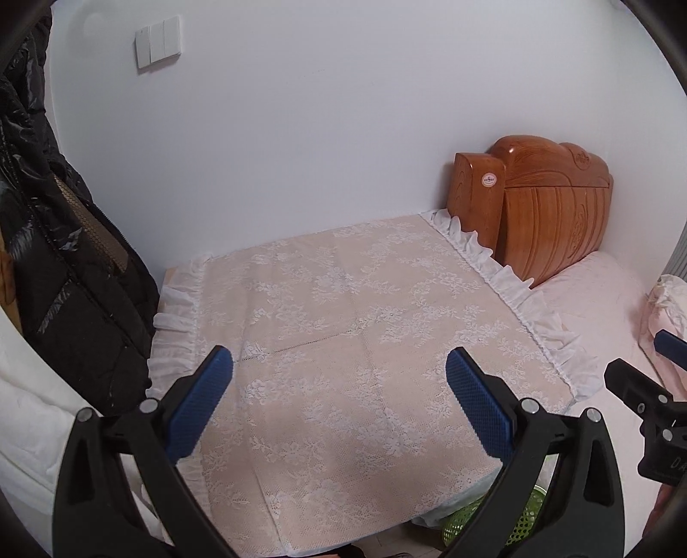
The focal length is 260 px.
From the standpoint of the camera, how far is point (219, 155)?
452 millimetres

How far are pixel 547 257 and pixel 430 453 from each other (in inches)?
35.32

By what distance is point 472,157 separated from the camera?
0.54 m

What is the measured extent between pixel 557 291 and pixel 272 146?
1200 mm

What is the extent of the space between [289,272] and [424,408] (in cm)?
35.8

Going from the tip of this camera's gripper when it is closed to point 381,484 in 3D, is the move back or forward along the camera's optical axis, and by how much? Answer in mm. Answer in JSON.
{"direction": "forward", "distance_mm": 108}

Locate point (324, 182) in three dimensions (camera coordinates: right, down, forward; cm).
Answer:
(-3.1, -21.7, 56.3)

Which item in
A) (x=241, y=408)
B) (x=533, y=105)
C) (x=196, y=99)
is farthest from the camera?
(x=533, y=105)

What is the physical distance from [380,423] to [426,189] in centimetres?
58.0

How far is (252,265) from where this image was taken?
1.793ft

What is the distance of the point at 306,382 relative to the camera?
1.158ft

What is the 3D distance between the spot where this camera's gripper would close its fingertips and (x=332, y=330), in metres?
0.29

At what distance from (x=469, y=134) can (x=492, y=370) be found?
1.952 ft

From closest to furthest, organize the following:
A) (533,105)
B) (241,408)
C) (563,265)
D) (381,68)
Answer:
(241,408), (381,68), (533,105), (563,265)

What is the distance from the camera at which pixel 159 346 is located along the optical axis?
38.2cm

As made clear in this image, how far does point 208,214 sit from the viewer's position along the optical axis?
52.0cm

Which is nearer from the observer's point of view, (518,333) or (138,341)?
(138,341)

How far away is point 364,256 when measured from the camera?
0.56 m

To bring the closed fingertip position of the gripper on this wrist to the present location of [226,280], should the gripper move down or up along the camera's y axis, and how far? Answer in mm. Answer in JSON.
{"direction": "up", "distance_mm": 33}

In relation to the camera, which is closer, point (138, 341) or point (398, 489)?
point (398, 489)

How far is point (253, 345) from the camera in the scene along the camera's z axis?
40.0 cm

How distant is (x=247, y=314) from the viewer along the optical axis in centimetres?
44.7

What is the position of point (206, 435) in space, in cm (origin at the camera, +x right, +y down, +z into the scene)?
(-18.0, 21.2, 28.2)

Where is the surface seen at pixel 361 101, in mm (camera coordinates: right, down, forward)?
(48, -376, 468)

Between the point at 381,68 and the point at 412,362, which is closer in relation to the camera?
the point at 412,362

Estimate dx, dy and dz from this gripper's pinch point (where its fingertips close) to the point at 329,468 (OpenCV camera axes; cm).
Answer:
(-1.0, 19.1, 12.9)

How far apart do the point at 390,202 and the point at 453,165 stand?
0.21 metres
